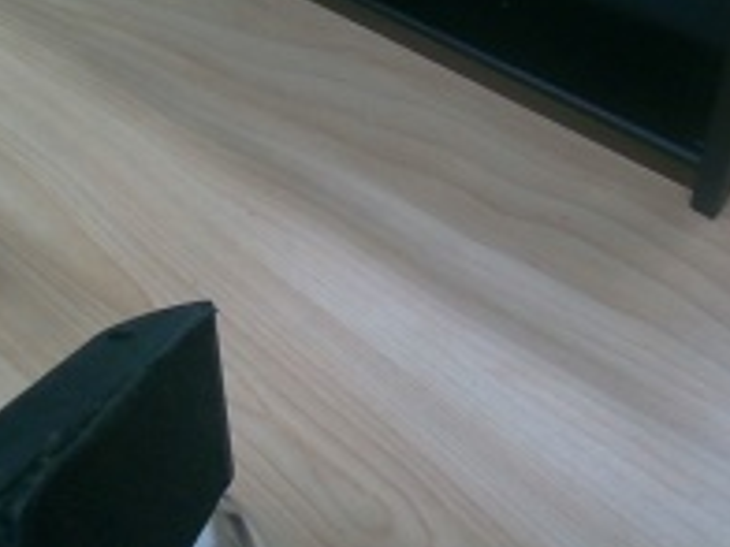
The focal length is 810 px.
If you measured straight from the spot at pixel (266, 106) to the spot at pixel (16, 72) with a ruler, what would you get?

4.2 inches

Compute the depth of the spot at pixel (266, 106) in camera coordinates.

12.6 inches

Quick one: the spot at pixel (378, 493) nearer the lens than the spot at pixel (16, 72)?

yes

